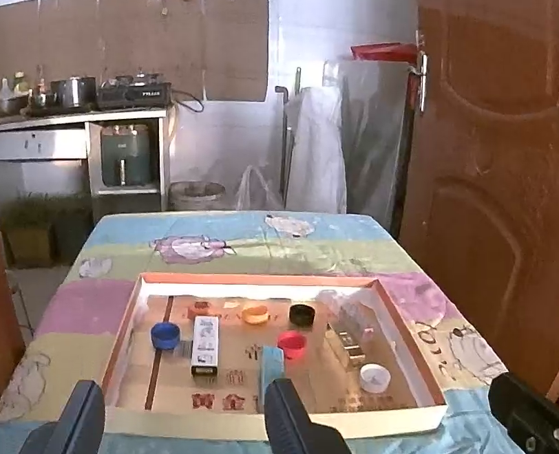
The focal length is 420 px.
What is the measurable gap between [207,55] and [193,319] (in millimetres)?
1954

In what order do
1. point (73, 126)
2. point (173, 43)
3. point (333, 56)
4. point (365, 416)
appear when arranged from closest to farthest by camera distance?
1. point (365, 416)
2. point (73, 126)
3. point (173, 43)
4. point (333, 56)

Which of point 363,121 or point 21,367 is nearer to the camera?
point 21,367

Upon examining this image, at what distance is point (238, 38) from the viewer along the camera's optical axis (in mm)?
2102

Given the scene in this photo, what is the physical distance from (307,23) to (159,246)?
75.66 inches

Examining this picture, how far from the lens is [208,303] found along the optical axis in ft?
1.565

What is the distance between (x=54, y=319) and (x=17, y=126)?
149.9cm

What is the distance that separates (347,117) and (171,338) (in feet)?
5.969

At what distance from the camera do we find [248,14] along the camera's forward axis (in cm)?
206.7

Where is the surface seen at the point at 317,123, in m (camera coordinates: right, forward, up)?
(0.154, 1.595, 0.397)

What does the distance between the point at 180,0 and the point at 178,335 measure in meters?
2.089

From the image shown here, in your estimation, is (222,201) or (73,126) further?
(222,201)

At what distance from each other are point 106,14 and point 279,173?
1297 millimetres

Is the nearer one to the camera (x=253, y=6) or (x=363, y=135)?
(x=363, y=135)

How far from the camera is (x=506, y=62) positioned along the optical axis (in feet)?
2.504

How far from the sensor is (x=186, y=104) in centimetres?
215.6

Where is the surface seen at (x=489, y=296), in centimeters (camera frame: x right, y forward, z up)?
(47.5, 85.4, -13.5)

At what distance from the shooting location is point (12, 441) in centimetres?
26.0

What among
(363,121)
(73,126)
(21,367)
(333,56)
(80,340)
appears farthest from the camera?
(333,56)

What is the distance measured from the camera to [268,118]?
2272mm

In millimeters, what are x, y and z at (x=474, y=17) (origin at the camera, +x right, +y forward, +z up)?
(490, 848, 504)

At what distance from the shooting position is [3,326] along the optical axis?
0.337 meters

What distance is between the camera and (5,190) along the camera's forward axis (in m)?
1.740
